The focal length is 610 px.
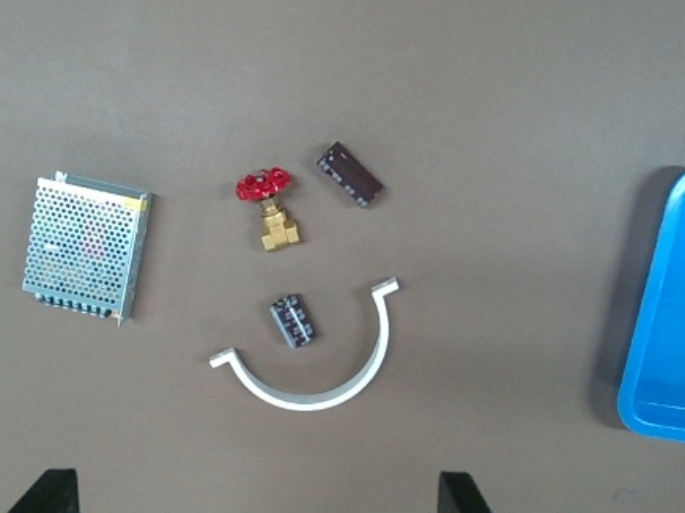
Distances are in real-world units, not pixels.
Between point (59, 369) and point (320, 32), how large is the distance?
16.74 inches

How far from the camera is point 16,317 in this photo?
0.597 meters

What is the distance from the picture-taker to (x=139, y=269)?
59.6cm

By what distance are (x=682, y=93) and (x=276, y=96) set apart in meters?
0.380

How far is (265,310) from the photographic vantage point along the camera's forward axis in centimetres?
60.7

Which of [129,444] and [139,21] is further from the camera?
[129,444]

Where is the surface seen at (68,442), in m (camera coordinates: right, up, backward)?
(-0.289, -0.197, -0.616)

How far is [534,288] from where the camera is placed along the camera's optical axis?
0.615 m

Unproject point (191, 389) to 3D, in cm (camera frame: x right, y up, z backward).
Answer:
(-15.6, -13.7, -61.5)

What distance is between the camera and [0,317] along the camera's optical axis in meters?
0.596

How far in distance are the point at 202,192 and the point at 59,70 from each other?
0.180m

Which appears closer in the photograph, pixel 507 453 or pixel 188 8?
pixel 188 8

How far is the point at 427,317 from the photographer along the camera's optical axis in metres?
0.614

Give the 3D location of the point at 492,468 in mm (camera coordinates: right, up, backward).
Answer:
(154, -220, -638)

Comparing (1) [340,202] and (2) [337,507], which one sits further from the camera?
(2) [337,507]

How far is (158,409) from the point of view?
61.6 cm

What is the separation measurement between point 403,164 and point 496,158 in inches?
3.48

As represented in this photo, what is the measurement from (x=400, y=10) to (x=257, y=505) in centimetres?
51.6

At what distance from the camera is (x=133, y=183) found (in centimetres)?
58.5

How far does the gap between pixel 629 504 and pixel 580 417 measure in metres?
0.111

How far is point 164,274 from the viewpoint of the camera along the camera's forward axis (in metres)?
0.598
